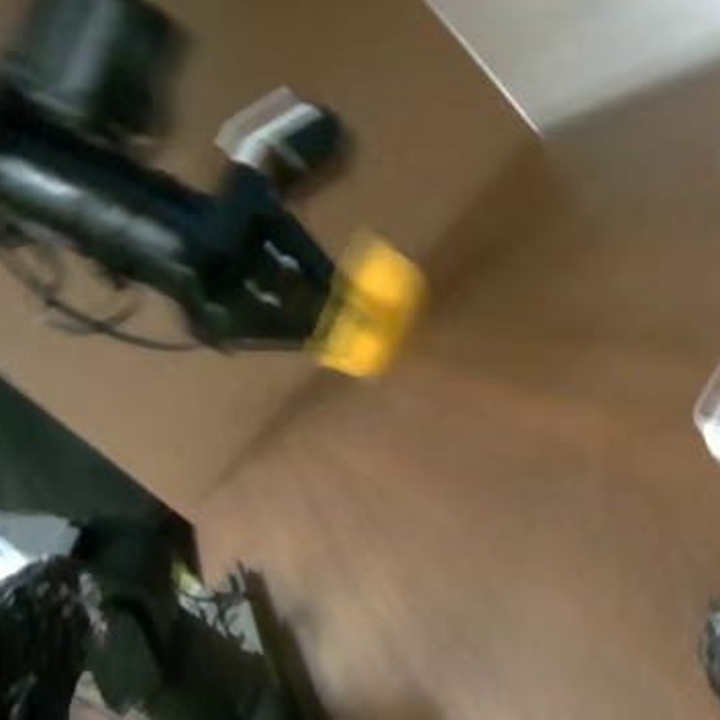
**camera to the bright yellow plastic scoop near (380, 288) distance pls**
304 mm

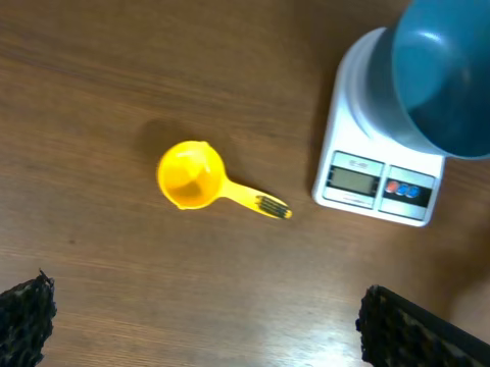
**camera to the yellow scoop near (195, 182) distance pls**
345 mm

